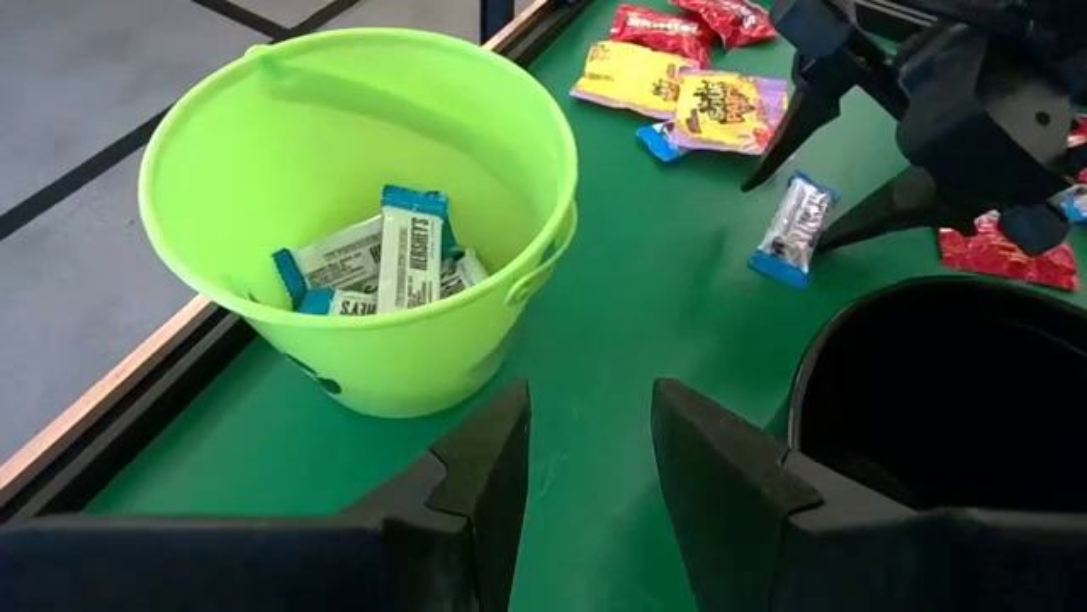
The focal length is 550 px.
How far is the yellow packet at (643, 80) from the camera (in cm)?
39.7
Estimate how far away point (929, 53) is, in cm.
23.9
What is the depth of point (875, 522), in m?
0.046
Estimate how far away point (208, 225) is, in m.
0.201
